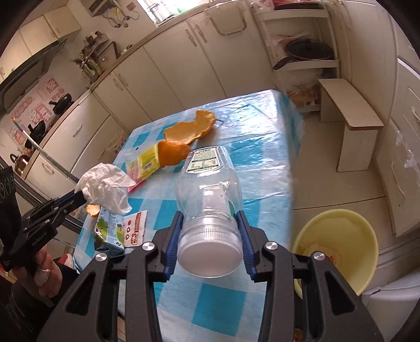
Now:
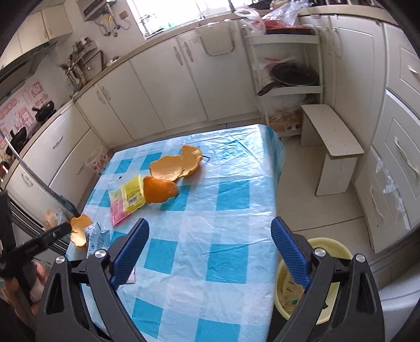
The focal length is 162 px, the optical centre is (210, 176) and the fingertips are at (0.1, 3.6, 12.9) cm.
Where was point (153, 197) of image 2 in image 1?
[167, 159]
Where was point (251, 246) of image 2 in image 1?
[263, 201]
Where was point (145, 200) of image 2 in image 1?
[159, 164]
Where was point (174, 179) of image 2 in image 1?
[188, 143]
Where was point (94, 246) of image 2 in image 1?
[106, 210]
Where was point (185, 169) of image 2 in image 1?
[199, 132]
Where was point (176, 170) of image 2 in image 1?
[190, 135]
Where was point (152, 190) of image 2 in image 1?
[166, 153]
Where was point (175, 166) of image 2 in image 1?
[189, 132]
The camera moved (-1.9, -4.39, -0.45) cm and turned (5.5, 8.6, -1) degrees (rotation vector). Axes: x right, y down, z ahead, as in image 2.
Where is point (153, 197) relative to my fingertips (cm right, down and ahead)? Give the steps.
Same point in image 1: (167, 159)
Lens distortion: small
With the camera's turn undone = (167, 159) rotated by (-5.5, -8.6, 1) degrees = (140, 173)
Disparity in y = 173 - 197 = -24 px
Pixels from centre = 173 - 176 = -3 px
Depth = (focal length × move down - pixels from centre × move ahead) / disparity = (162 × (-4.39) - (-3) × (-0.45)) / (-24) = (-711.18 - 1.35) / (-24) = -712.53 / (-24) = 29.7 cm
Right of the camera ≈ -10.9 cm
Down from the camera ≈ 4.0 cm
From the fingertips = (right, down, depth) - fingertips = (-10.9, 4.0, 29.7) - (0.1, 3.6, 12.9) = (-11.0, 0.4, 16.8) cm
Between the fingers? no
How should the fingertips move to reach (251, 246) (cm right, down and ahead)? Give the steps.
Same point in image 1: (263, 201)
Lens distortion: too large to triangulate
Estimated depth ≈ 19.7 cm
Right of the camera ≈ 5.4 cm
Down from the camera ≈ 9.4 cm
From the fingertips = (right, down, depth) - fingertips = (5.4, 9.4, 19.7) - (0.1, 3.6, 12.9) = (5.3, 5.8, 6.8) cm
Between the fingers? no
